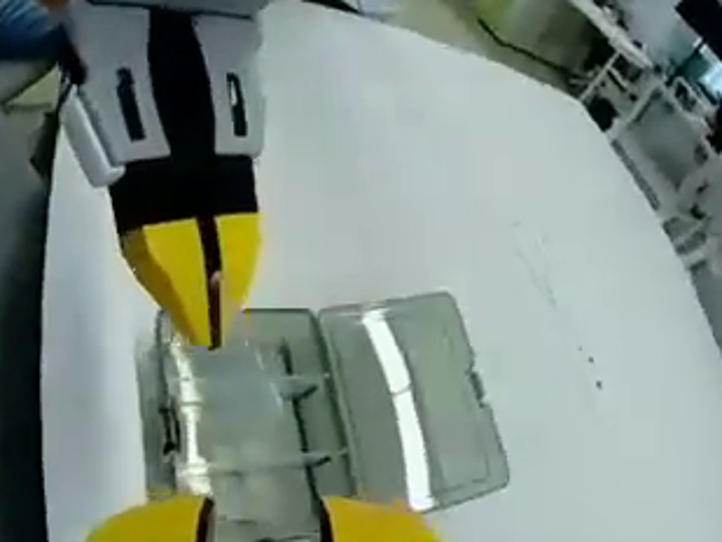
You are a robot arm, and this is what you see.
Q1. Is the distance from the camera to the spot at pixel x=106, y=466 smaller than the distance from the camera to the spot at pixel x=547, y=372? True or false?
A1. True.

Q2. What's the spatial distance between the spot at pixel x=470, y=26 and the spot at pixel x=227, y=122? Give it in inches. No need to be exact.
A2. 155

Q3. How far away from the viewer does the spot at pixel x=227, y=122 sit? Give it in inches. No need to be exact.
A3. 7

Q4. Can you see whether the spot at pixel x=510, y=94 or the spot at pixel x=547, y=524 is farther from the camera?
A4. spot at pixel x=510, y=94

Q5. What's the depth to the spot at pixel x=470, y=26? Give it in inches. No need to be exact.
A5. 138

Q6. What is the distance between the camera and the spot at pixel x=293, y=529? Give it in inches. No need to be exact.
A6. 12

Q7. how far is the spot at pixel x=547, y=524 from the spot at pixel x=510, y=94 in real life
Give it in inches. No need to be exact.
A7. 33

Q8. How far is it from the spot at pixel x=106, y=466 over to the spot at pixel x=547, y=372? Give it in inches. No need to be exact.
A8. 18

